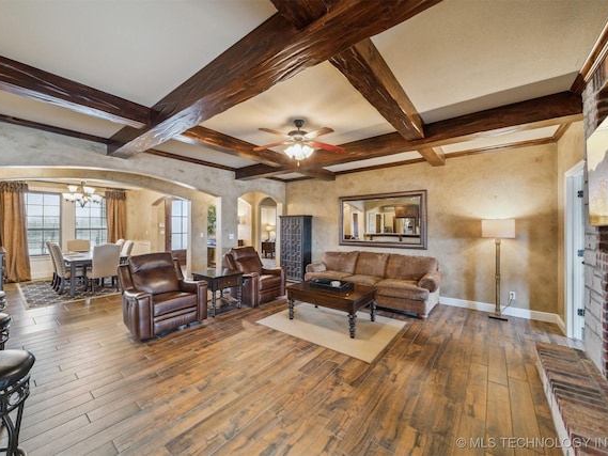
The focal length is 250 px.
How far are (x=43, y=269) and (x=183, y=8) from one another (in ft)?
28.2

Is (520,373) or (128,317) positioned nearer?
(520,373)

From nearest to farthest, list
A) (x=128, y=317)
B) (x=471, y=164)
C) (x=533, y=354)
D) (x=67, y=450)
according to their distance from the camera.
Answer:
(x=67, y=450) < (x=533, y=354) < (x=128, y=317) < (x=471, y=164)

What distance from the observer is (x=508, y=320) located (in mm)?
3723

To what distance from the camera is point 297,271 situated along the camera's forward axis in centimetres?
649

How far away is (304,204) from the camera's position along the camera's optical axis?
6.76 m

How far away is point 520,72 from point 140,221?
956cm

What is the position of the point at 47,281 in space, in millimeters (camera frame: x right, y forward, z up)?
(-6454, 6551, -1347)

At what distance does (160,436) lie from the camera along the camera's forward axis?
5.73 feet

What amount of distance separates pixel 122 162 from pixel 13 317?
2868mm

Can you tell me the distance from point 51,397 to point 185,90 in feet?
9.37

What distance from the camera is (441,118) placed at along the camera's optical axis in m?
3.07

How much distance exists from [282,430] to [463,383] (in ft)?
5.45

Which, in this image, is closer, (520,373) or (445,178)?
(520,373)

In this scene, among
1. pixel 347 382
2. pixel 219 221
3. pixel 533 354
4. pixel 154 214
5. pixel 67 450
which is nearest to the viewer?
pixel 67 450

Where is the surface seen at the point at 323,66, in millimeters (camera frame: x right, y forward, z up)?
(160, 2037, 1303)

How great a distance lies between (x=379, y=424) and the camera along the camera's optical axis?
1.81 meters

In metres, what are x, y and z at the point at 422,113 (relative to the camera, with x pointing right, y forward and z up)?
(1.39, 2.92, 1.34)

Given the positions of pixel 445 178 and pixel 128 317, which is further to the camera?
pixel 445 178

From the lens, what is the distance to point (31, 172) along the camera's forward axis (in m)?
5.32

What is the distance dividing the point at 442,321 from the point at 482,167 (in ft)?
8.82

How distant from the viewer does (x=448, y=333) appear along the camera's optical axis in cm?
332

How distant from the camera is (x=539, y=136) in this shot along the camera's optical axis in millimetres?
3589
